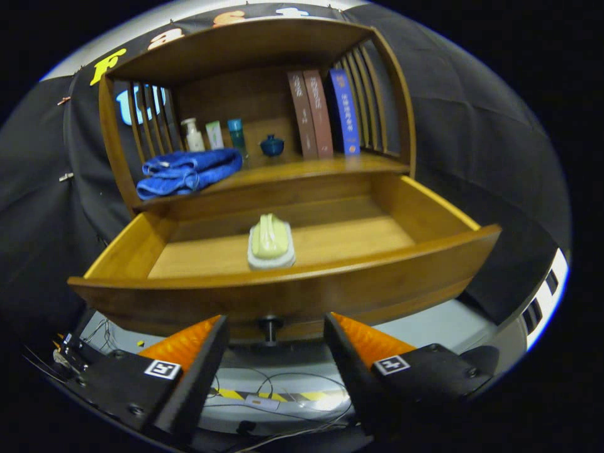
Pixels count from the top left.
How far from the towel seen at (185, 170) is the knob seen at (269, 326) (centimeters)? Straight line: 32.6 cm.
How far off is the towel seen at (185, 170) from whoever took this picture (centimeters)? The camera is 31.6 cm from the towel seen at (185, 170).
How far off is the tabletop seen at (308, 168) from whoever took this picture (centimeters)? Approximately 36.5 cm.
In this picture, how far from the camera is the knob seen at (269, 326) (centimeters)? Looks like 14.6 cm.
